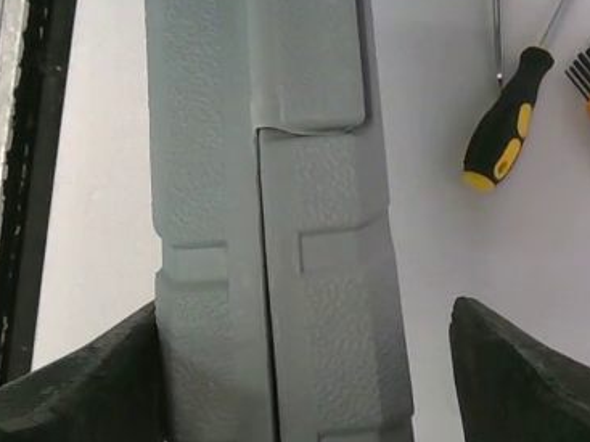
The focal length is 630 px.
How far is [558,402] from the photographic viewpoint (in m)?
0.084

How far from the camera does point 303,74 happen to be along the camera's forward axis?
0.118 meters

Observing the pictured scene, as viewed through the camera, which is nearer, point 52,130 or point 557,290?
point 52,130

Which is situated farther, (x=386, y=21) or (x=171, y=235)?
(x=386, y=21)

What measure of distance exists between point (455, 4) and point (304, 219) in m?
0.268

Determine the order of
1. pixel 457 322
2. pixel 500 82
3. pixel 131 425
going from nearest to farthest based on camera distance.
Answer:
1. pixel 131 425
2. pixel 457 322
3. pixel 500 82

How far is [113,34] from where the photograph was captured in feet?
1.034

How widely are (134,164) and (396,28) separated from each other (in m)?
0.154

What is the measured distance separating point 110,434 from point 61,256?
0.225 meters

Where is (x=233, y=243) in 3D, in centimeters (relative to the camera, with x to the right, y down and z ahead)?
(-1.1, 0.4, 11.6)

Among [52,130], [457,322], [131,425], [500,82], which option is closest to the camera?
[131,425]

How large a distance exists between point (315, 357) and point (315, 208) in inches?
1.06

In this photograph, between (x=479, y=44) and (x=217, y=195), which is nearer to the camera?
(x=217, y=195)

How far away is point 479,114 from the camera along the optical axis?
339mm

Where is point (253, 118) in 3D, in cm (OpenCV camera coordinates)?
(-0.8, -1.9, 11.7)

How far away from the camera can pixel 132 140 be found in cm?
31.4

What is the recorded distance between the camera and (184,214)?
119 mm

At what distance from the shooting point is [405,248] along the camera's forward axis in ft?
1.085

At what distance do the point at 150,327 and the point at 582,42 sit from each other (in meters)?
0.320

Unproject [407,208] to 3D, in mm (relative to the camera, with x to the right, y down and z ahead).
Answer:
(60, -7, 331)

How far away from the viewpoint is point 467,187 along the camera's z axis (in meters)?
0.337

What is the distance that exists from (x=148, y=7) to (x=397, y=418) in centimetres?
9.4

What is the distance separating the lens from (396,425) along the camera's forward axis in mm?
113
